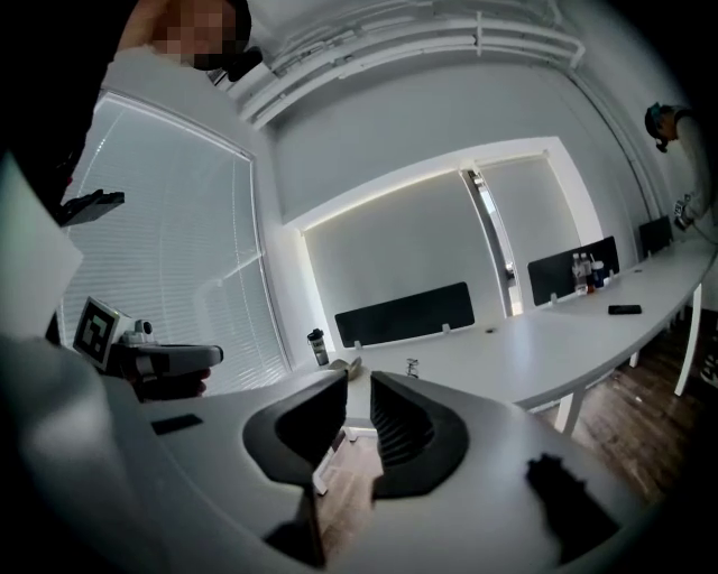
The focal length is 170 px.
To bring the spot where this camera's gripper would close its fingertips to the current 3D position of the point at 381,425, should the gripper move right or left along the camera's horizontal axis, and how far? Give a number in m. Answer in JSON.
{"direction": "right", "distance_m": 0.020}

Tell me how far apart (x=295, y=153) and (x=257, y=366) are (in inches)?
67.75

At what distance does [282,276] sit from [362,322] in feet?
2.093

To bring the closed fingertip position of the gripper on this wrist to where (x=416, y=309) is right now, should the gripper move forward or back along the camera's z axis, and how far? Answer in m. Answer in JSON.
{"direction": "forward", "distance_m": 0.805}

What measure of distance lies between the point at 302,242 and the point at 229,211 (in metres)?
0.624

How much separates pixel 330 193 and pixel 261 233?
562 millimetres

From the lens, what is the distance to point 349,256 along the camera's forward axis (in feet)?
4.132

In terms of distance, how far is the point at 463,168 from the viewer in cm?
95.8

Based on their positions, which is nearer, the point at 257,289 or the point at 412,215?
the point at 257,289

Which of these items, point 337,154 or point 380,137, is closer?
point 380,137

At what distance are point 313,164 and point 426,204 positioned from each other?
0.959 metres

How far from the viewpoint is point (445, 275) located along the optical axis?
103.9cm

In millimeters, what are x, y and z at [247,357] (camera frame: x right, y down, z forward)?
(-593, 368, 756)

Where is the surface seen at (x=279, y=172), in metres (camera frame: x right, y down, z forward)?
(-0.744, -1.068, 1.303)

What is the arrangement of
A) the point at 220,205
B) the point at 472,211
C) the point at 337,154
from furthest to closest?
the point at 337,154, the point at 472,211, the point at 220,205

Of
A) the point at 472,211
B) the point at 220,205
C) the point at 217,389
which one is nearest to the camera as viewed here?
the point at 217,389

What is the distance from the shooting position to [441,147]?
85.8 centimetres

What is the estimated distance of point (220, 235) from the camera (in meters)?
0.771

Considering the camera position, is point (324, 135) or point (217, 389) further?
point (324, 135)

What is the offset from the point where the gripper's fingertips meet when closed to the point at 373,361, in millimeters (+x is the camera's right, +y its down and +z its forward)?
(71, 321, 699)

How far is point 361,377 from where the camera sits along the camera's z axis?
26.58 inches

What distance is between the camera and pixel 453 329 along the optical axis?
0.846 m

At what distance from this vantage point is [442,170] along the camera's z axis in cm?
99.5

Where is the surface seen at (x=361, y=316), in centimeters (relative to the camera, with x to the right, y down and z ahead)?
(0.9, 18.3, 103.0)

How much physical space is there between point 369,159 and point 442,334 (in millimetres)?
1238

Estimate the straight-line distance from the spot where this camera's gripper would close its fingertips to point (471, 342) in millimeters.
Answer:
780

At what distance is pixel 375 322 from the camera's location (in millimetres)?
1002
